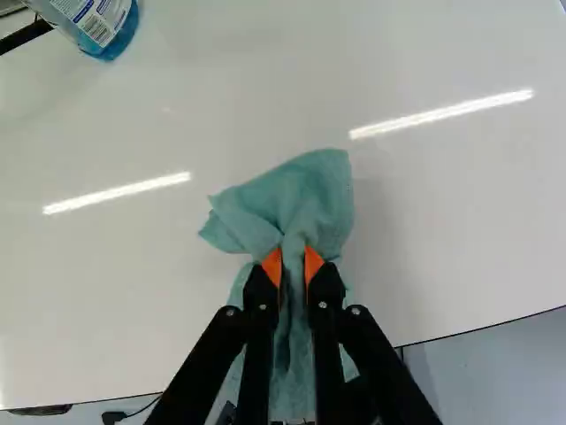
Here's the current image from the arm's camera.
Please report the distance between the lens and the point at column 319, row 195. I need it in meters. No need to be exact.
~0.15 meters

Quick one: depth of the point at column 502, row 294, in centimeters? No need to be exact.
~24 centimeters

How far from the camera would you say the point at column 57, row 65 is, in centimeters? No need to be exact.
~33 centimeters

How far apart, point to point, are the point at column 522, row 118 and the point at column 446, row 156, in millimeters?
~108 millimeters

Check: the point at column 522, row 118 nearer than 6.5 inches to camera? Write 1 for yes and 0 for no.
0

